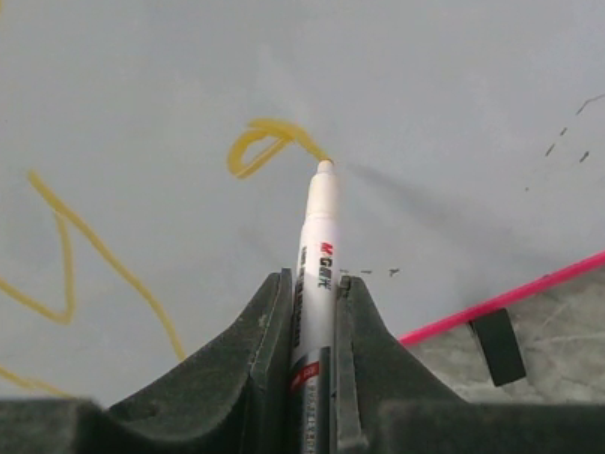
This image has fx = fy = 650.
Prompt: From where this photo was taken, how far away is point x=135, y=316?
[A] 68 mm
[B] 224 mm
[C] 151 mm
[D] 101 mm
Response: B

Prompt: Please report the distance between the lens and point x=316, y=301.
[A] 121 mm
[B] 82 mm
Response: A

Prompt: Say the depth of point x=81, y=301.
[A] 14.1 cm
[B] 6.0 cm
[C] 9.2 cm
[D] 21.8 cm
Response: D

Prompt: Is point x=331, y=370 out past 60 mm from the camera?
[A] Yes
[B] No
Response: A

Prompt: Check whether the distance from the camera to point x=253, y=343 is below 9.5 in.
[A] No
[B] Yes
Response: B

